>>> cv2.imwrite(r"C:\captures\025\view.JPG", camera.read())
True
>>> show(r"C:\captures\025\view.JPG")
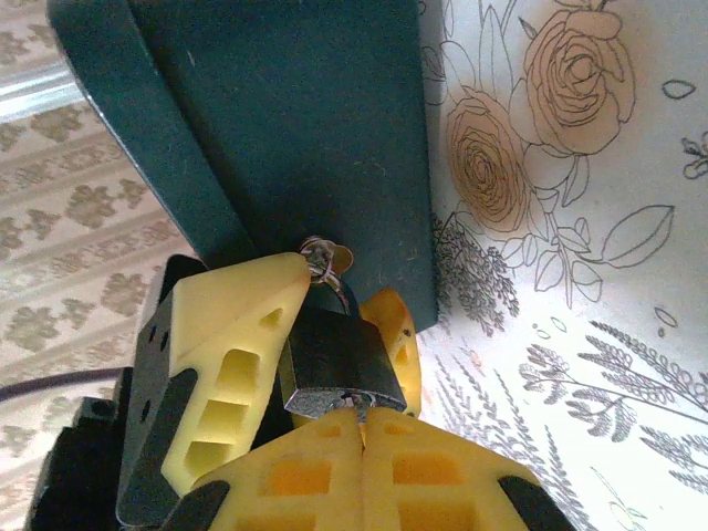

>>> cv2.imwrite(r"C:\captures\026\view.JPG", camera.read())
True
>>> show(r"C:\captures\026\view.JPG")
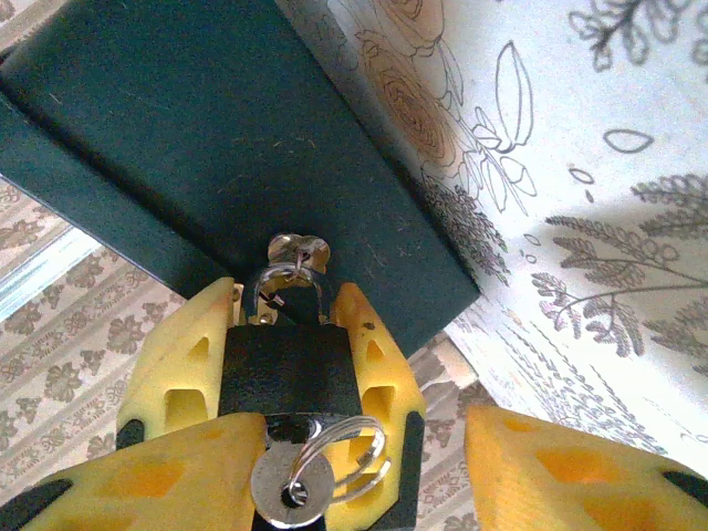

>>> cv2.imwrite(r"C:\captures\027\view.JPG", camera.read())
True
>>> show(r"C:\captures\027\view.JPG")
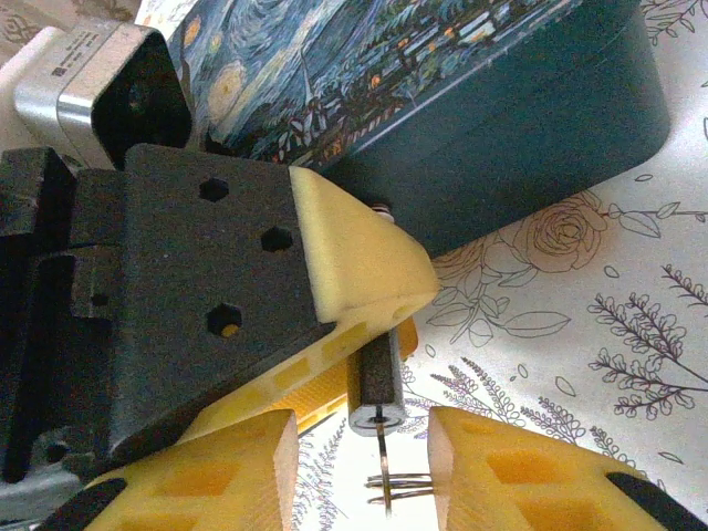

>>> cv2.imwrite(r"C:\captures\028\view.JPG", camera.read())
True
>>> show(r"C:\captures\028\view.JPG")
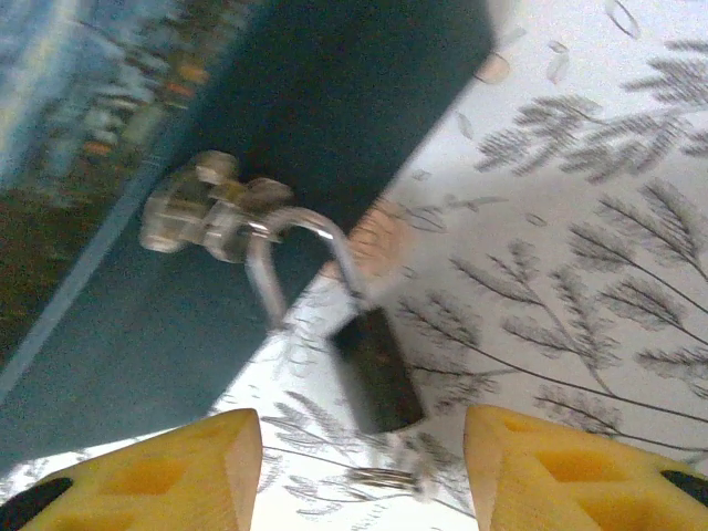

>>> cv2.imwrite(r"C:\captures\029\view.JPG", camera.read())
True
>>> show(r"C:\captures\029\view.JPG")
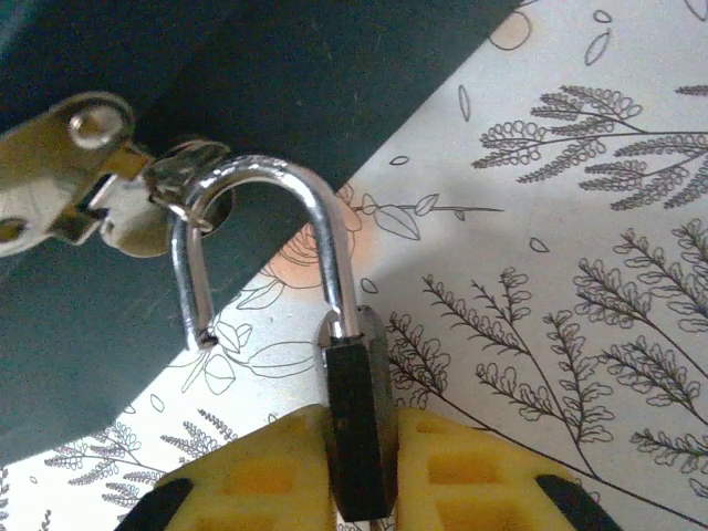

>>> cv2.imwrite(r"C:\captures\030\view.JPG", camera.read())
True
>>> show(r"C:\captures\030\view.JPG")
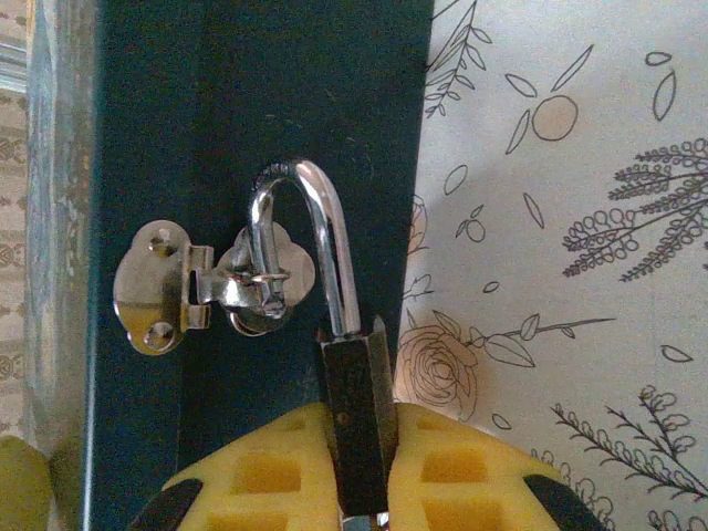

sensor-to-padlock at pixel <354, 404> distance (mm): 70
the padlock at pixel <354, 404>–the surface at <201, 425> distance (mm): 33
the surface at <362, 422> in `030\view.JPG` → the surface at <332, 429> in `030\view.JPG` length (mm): 11
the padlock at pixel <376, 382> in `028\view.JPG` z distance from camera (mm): 101
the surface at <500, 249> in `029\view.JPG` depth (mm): 93
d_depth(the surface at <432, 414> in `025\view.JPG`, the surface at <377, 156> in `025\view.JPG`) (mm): 172
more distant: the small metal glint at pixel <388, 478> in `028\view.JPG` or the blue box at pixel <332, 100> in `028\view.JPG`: small metal glint
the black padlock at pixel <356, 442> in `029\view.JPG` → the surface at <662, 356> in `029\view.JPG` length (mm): 61
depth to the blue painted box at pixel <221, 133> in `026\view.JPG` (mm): 110
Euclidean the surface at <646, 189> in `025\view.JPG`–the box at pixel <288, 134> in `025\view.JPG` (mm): 81
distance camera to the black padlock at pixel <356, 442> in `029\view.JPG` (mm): 74
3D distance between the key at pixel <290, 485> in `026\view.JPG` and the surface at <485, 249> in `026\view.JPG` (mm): 88
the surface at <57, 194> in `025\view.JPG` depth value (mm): 642
